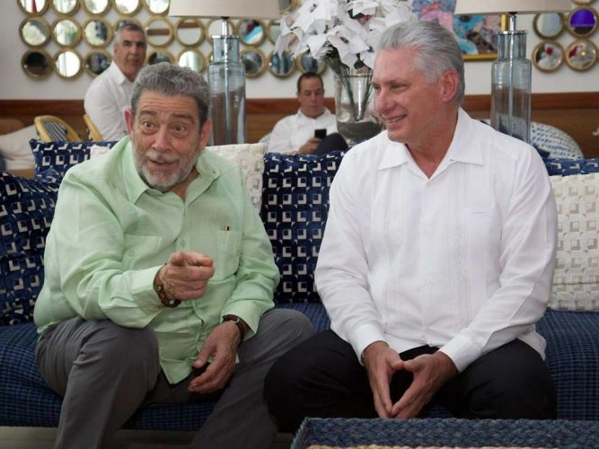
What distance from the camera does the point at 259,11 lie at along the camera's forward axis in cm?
339

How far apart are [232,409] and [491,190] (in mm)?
829

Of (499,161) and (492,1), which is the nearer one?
(499,161)

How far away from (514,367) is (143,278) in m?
0.85

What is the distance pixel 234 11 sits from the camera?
11.0ft

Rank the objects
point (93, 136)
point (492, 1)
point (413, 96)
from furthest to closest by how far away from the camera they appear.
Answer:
1. point (93, 136)
2. point (492, 1)
3. point (413, 96)

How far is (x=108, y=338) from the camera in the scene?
2.10 meters

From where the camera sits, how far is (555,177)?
279cm

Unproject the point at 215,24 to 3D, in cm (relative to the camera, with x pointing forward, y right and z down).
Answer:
(711, -65, -155)

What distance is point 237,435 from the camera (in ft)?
7.39

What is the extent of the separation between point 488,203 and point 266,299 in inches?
24.7

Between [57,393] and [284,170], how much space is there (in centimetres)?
99

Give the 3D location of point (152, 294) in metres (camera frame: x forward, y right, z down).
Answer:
(2.06, -0.33, 0.16)

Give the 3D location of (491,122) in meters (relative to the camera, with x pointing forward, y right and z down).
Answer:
(3.27, 0.69, -0.36)

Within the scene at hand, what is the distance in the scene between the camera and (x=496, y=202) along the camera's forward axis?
7.19ft

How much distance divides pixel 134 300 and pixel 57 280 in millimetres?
291

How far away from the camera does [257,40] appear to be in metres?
7.07

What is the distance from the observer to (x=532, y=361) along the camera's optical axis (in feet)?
6.70

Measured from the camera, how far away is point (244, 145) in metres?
2.93

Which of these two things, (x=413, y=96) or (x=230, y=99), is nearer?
(x=413, y=96)

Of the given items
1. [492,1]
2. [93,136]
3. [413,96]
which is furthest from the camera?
[93,136]

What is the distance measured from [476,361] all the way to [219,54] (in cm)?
176
